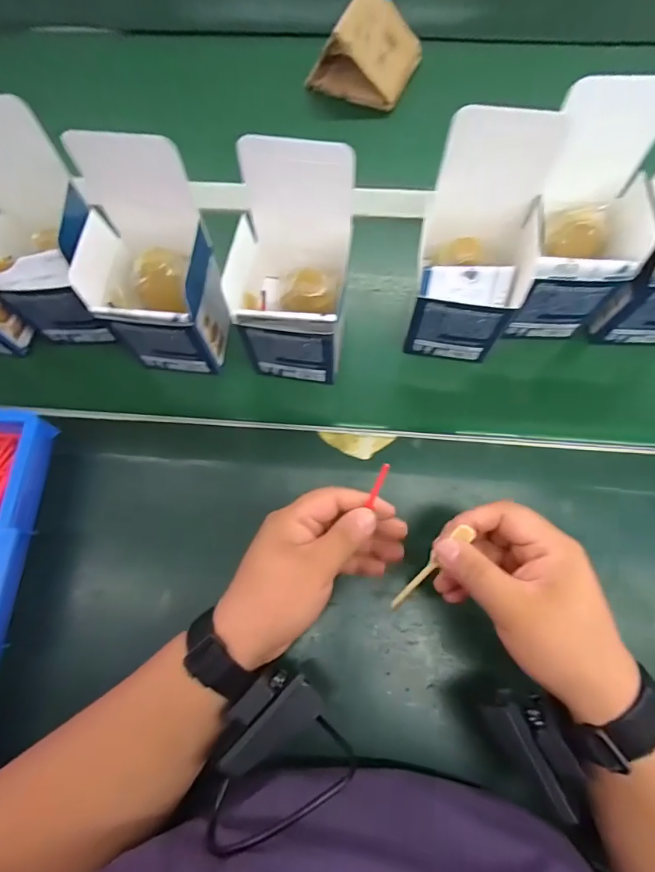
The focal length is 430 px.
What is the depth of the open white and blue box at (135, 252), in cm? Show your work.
Edges: (139, 133), (154, 368)
Physical span ≈ 19.6 cm
Span in pixels = √((154 − 139)² + (368 − 133)²) = 235 px
Depth = focal length × physical span ÷ span in pixels = 430 × 19.6 ÷ 235 = 35.9 cm
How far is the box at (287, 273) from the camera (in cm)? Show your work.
Edges: (299, 138), (274, 375)
Physical span ≈ 19.8 cm
Span in pixels = √((299 − 274)² + (375 − 138)²) = 238 px
Depth = focal length × physical span ÷ span in pixels = 430 × 19.8 ÷ 238 = 35.8 cm
